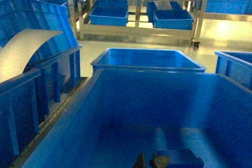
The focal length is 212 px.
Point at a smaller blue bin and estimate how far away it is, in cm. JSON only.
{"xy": [147, 59], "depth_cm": 96.8}
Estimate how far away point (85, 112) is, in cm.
33.8
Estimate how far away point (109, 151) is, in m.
0.49
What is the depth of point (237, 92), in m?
0.43
